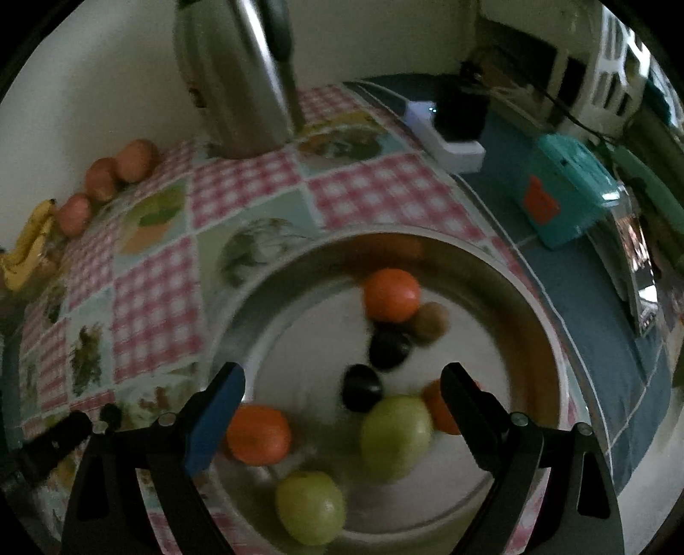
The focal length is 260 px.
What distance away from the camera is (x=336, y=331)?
18.0 cm

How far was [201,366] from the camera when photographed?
0.144 metres

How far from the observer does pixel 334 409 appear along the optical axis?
15.9 cm

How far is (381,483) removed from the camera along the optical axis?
0.135 m

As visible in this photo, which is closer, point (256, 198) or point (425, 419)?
point (425, 419)

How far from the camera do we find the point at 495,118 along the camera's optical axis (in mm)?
291

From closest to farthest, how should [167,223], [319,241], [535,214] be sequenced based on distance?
[319,241] → [535,214] → [167,223]

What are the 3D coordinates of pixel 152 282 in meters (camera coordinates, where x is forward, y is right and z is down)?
(0.214, -0.188, -0.011)

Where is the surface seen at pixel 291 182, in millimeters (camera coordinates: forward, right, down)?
(245, -50, -111)

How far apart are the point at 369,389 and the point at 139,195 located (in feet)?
1.296

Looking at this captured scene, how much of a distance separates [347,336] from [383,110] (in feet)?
1.020

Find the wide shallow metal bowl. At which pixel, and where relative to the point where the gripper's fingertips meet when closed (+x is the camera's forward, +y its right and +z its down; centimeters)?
(543, 341), offset (0.3, 13.1, -0.5)

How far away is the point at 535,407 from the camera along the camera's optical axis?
0.128 m

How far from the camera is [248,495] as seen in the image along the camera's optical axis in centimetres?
12.1

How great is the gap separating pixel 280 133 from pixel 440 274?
0.245 m

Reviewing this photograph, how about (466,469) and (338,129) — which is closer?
(466,469)

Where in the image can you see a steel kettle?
[231,77]

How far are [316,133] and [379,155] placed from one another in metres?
0.093

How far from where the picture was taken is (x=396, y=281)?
15.8 cm

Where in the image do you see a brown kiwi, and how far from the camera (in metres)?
[431,320], 0.156 metres
